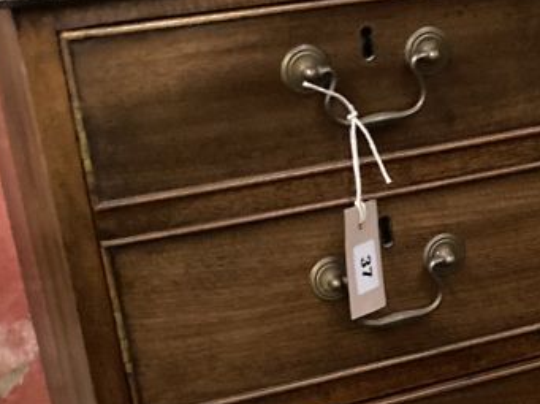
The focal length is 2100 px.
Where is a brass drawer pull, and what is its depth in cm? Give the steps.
Location: (325, 76)
Edge pixels: (282, 84), (452, 59)
Apparent size = √((452 - 282)² + (84 - 59)²) = 172 px
Physical size ≈ 10.1 cm
Depth = focal length × physical size / apparent size = 2100 × 10.1 / 172 = 123.3 cm
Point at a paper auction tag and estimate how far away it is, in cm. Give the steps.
Location: (363, 259)
Edge pixels: (365, 200), (365, 314)
Apparent size = 314 - 200 = 114 px
Physical size ≈ 7.0 cm
Depth = focal length × physical size / apparent size = 2100 × 7.0 / 114 = 128.9 cm
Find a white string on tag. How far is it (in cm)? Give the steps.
Location: (355, 144)
Edge pixels: (330, 87), (363, 225)
Apparent size = √((363 - 330)² + (225 - 87)²) = 142 px
Physical size ≈ 8.5 cm
Depth = focal length × physical size / apparent size = 2100 × 8.5 / 142 = 125.7 cm
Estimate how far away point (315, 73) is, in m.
1.237
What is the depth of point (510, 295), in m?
1.370
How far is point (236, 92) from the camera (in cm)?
122.7
